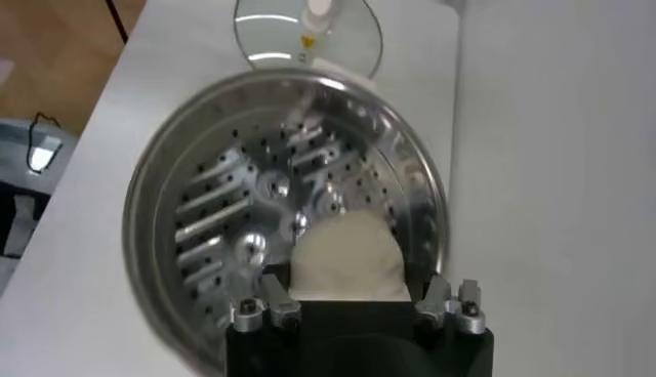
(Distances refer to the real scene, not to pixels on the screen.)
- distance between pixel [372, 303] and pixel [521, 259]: 351 millimetres
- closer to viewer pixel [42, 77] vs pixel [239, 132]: pixel [239, 132]
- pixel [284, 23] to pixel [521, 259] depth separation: 200 millimetres
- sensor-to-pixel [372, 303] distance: 161 millimetres
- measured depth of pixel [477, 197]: 548 millimetres
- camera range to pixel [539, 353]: 371 millimetres
